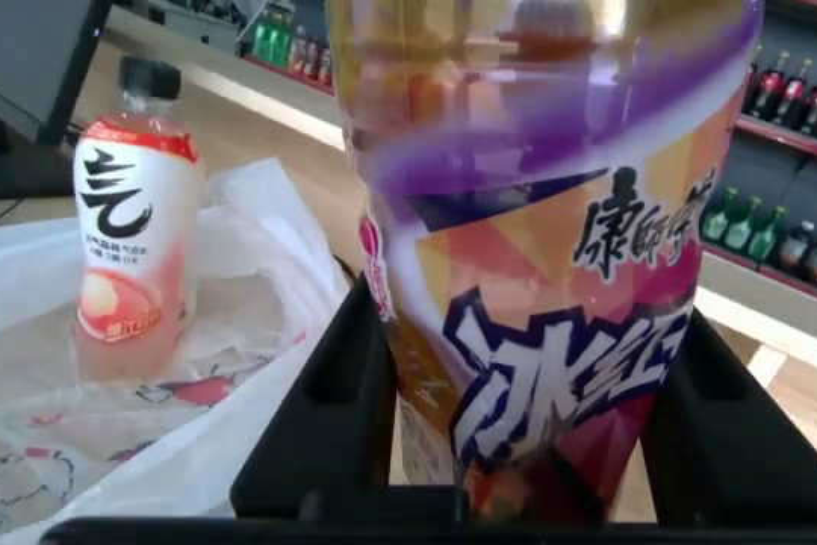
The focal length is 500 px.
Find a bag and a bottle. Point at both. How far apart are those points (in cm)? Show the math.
Bag: pixel (114, 448), depth ≈ 28.0 cm
Bottle: pixel (139, 179), depth ≈ 27.0 cm
Offset in the image plane ≈ 15.3 cm
Depth offset = 28.0 - 27.0 = 1.0 cm
Straight-line distance = sqrt(offset in the image plane^2 + depth offset^2) = sqrt(15.3^2 + 1.0^2) = 15.3 cm
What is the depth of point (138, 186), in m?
0.27
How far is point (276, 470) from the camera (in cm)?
6.6
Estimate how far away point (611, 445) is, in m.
0.09
